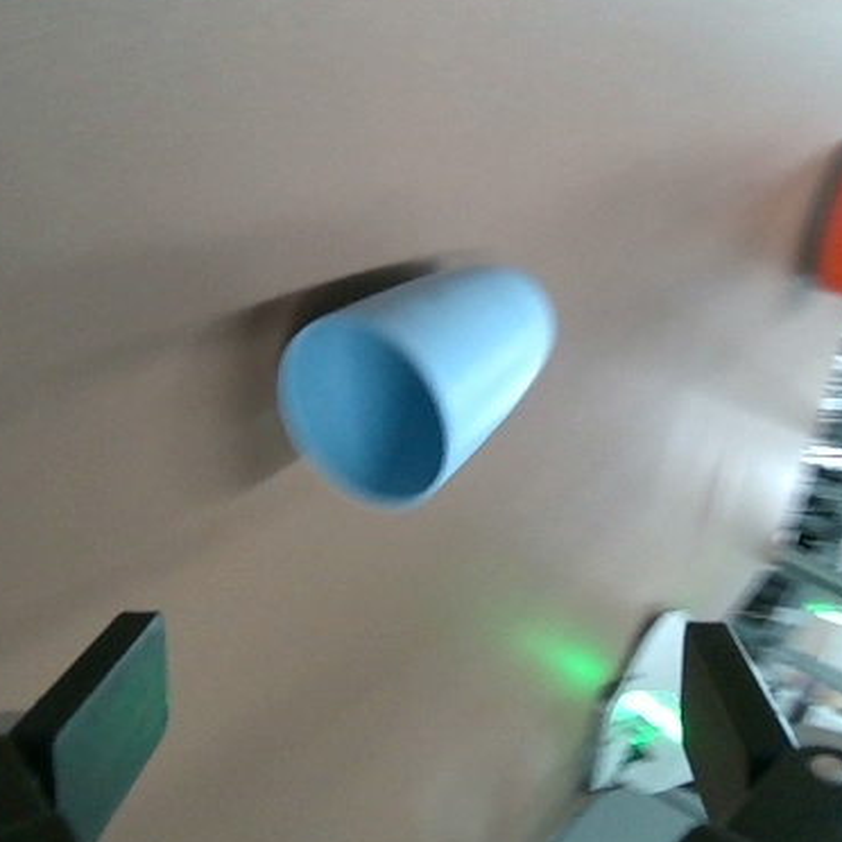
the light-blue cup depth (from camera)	36.4 cm
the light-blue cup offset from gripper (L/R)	left: 2.5 cm
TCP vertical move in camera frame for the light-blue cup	up
